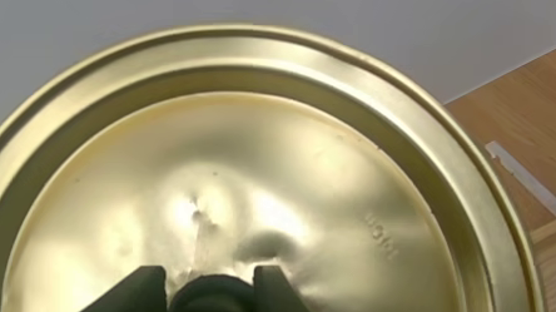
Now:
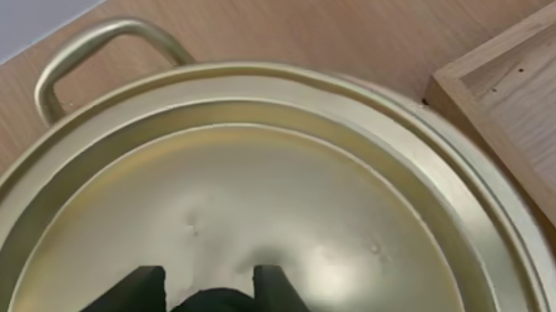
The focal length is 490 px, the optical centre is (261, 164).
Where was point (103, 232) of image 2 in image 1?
out of view
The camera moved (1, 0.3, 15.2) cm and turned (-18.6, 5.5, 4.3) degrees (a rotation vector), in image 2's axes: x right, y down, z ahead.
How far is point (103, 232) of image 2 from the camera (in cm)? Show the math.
Same point in image 1: out of view, so can't triangulate
Estimated depth ≈ 14.8 cm
